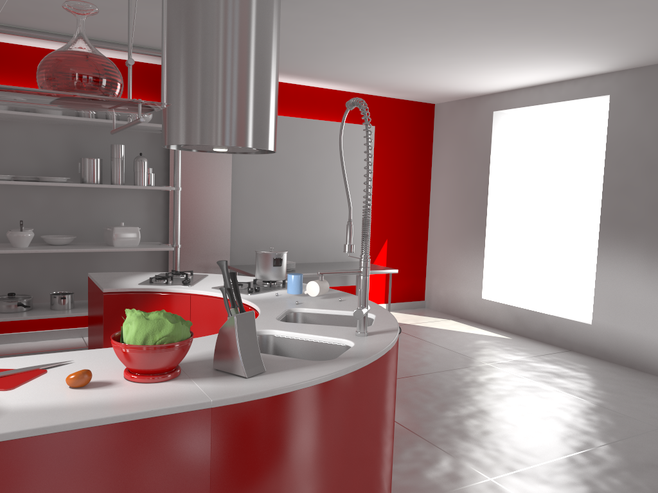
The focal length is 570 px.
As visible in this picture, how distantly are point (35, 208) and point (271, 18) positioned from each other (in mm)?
2907

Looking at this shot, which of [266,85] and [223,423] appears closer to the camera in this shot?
[223,423]

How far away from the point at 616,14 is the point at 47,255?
465 centimetres

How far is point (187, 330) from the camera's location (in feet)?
5.34

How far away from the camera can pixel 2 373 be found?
1.58m

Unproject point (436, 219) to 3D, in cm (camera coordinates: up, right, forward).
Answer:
(34, 135, 717)

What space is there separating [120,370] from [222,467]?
44 centimetres

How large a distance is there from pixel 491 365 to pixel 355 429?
3.35m

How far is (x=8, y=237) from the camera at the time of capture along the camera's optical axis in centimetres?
435

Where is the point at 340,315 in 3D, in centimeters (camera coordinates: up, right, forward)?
(-32, 6, 266)

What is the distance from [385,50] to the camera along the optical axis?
4.63m

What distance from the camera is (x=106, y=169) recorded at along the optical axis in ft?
16.5

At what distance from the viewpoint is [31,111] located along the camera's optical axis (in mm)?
1623

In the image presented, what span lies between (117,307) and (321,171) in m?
3.43

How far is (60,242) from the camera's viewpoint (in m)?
4.61

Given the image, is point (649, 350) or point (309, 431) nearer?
point (309, 431)

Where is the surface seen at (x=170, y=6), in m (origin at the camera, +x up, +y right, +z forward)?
(1.26, -0.83, 2.98)

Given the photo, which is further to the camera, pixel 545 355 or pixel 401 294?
pixel 401 294

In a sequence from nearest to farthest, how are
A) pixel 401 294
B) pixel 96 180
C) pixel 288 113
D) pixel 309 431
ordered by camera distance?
pixel 309 431, pixel 96 180, pixel 288 113, pixel 401 294

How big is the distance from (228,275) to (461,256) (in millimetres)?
5415

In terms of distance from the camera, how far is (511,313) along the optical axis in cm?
614

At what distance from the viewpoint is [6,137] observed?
15.2 feet

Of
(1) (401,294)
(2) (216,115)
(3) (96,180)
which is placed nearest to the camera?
(2) (216,115)
